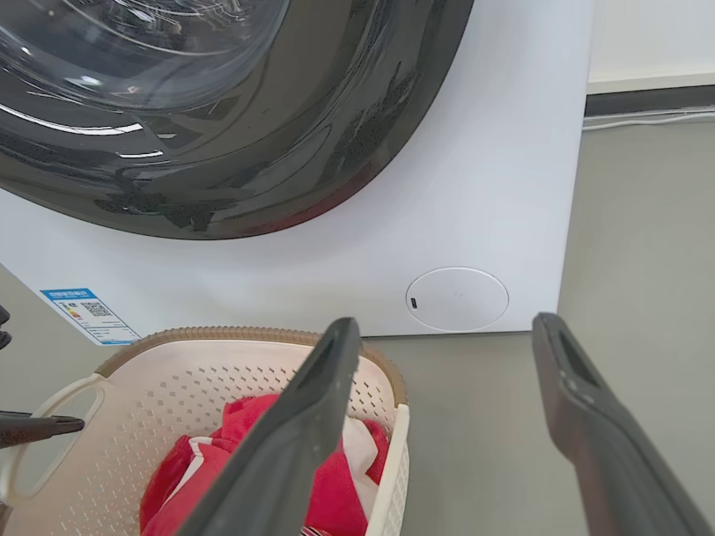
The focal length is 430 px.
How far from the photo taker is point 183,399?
0.499 m

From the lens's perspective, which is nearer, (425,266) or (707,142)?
(425,266)

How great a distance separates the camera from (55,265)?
22.36 inches

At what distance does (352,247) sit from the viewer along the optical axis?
47.3 centimetres

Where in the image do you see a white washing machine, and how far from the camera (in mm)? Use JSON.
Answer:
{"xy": [492, 158], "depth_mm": 377}

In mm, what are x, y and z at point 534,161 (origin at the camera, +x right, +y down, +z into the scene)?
(158, -97, 372)

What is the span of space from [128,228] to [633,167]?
808 millimetres

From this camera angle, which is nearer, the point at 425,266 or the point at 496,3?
the point at 496,3

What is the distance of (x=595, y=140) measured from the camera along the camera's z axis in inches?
32.70

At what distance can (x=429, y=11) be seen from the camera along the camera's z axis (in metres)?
0.259

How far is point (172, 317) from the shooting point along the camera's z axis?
23.93 inches

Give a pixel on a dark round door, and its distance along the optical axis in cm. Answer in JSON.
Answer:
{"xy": [228, 158], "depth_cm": 36.0}

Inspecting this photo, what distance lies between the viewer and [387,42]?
276mm

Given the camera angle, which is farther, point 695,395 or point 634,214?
point 634,214

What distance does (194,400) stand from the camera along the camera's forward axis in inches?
19.66

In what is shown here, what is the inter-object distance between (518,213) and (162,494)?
18.43 inches

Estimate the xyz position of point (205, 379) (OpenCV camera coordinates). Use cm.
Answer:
(-15.5, 11.7, 48.0)

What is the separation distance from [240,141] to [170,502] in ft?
1.049

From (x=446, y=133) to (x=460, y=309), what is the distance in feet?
0.776
